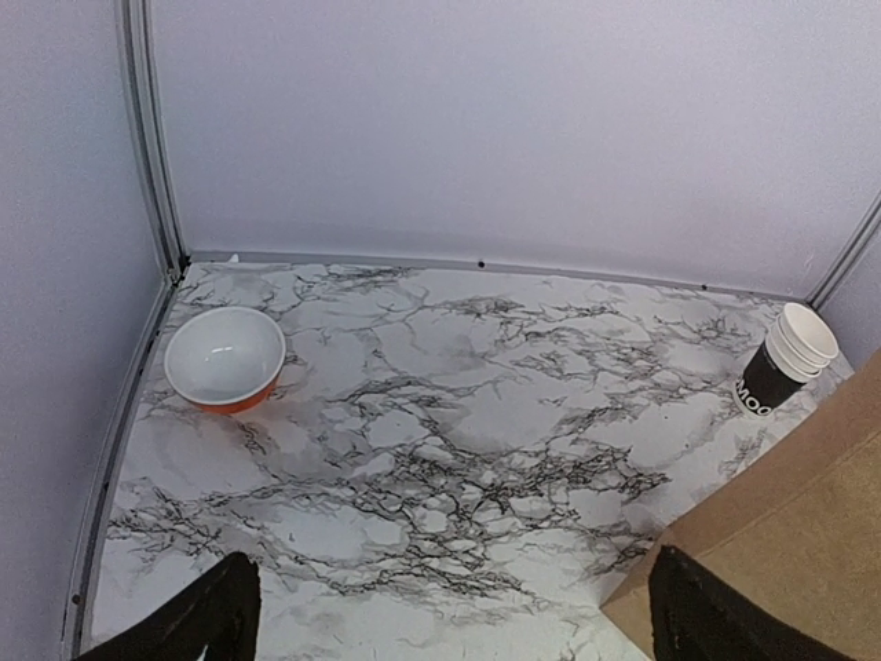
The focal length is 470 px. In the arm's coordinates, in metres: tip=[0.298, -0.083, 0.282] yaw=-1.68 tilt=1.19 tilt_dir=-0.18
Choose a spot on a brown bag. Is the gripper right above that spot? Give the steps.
Brown bag: at (788, 533)
Spot straight below the gripper: (389, 658)
Offset right in the image ≈ 0.182 m
Offset up in the image ≈ 0.025 m
Image right, in the arm's axes = (cos(yaw), sin(yaw)) = (cos(-1.68), sin(-1.68)) = (-0.109, -0.994)
Image up, in the arm's axes = (-sin(yaw), cos(yaw)) = (0.994, -0.109)
Move = offset right * image right + offset up * image up = 0.182 * (-0.109, -0.994) + 0.025 * (0.994, -0.109) = (0.005, -0.184) m
Goal = tip + move = (0.298, -0.083) + (0.005, -0.184) = (0.303, -0.267) m
Distance to move = sqrt(0.005^2 + (-0.184)^2) = 0.184 m
Lined up (within 0.02 m)? 0.184 >= 0.02, so no
